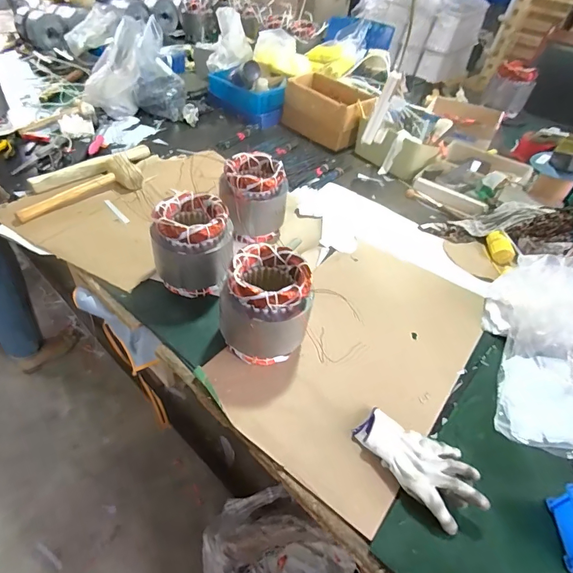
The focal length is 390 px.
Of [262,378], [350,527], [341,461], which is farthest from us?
[262,378]

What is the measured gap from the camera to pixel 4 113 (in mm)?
1102

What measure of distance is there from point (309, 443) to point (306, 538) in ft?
1.788

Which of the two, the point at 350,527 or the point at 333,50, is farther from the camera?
the point at 333,50

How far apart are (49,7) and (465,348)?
2.058m

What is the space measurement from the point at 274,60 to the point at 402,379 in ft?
3.949

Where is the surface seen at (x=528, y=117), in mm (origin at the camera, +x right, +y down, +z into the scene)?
(908, -634, 1572)

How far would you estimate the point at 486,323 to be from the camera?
786 millimetres

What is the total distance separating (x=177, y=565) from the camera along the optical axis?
100.5cm

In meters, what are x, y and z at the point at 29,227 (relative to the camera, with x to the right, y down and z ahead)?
(-0.576, -0.131, 0.840)

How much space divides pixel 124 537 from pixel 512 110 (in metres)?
1.924

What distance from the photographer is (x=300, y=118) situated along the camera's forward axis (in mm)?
1262

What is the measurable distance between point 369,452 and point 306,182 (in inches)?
29.76

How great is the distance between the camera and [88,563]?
1021 millimetres

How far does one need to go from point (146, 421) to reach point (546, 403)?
111.5 centimetres

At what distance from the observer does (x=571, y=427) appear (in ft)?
2.054

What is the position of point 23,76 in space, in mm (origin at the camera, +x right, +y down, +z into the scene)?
(-929, -736, 1346)

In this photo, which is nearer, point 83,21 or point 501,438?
point 501,438

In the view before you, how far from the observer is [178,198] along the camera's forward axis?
2.336 ft

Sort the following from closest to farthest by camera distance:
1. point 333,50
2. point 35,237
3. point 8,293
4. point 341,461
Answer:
point 341,461 → point 35,237 → point 8,293 → point 333,50

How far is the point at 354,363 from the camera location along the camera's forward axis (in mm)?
702

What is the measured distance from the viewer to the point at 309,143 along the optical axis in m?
1.271

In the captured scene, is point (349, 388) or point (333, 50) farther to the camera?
point (333, 50)
